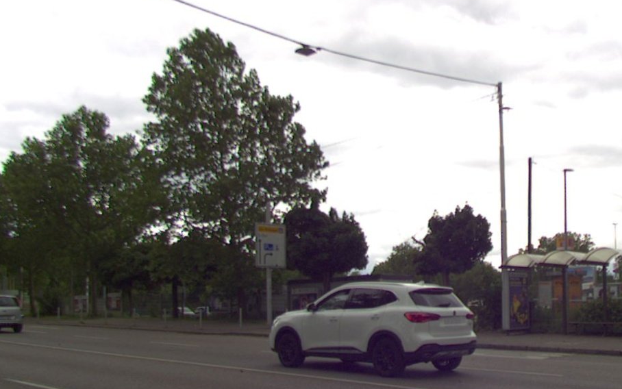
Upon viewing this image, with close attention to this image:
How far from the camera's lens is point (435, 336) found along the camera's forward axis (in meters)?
11.1

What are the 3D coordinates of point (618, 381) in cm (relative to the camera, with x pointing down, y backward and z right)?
(296, -1041, 505)

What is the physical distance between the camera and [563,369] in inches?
504

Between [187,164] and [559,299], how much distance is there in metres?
17.9

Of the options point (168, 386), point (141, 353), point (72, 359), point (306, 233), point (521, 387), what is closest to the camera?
point (521, 387)

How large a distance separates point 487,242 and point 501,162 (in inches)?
141

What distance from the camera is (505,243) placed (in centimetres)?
2405

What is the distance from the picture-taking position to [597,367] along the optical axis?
1307cm

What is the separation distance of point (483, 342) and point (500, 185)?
1484 cm

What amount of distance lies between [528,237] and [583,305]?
405cm

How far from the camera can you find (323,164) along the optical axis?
36.9 metres

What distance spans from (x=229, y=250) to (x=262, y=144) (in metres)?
5.75

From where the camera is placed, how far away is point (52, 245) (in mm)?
50535

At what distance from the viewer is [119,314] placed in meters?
47.6

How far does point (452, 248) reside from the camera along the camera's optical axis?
1014 inches

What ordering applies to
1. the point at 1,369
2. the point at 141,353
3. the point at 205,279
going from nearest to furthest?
1. the point at 1,369
2. the point at 141,353
3. the point at 205,279

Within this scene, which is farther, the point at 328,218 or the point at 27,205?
the point at 27,205

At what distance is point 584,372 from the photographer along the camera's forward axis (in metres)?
11.8

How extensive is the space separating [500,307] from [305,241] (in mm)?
19830

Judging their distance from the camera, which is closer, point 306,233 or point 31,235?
point 306,233

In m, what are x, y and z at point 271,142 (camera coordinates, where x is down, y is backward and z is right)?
(-2.47, -35.63, -1.84)

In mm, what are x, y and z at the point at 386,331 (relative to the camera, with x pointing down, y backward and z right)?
(2271, -11574, 1301)

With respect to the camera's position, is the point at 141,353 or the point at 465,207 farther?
the point at 465,207
